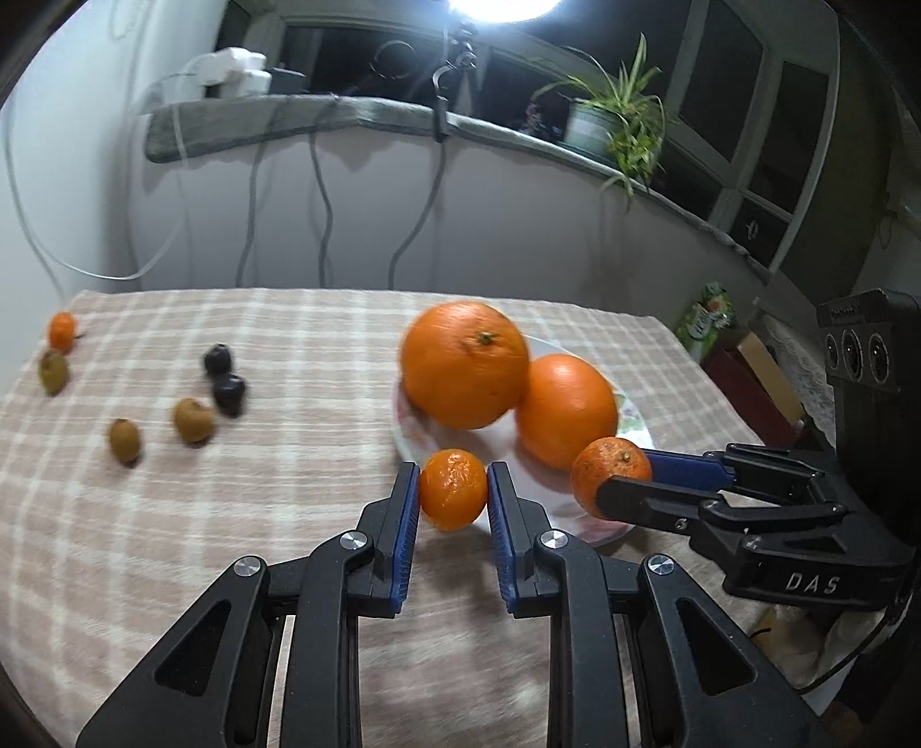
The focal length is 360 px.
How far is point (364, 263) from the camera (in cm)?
50.9
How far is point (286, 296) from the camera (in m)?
0.305
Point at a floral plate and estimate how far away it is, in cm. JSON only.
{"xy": [634, 412], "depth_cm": 24.3}
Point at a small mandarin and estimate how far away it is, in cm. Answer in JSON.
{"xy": [453, 489], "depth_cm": 11.0}
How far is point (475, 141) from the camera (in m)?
0.414
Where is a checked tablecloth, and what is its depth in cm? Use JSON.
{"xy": [288, 346], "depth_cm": 25.6}
